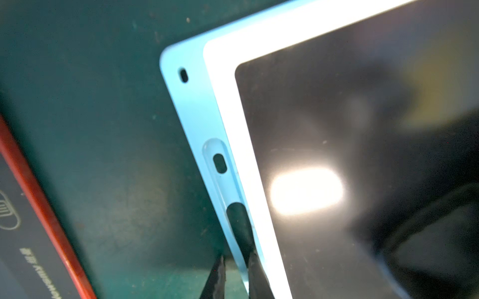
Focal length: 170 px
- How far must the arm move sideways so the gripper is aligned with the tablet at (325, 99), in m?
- right 0.036 m
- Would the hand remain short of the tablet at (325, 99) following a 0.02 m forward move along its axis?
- no
